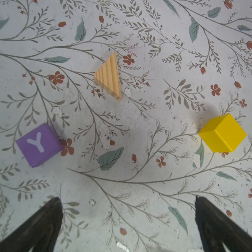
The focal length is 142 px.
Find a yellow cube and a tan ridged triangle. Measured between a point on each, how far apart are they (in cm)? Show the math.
Yellow cube: pixel (221, 133), depth ≈ 15.6 cm
Tan ridged triangle: pixel (109, 76), depth ≈ 16.2 cm
Gap in the image plane ≈ 13.9 cm
Depth gap = 16.2 − 15.6 = 0.6 cm
Distance = √(gap in the image plane² + depth gap²) = √(13.9² + 0.6²) = 13.9 cm
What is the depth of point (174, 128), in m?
0.180
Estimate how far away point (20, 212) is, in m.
0.138
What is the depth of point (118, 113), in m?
0.171
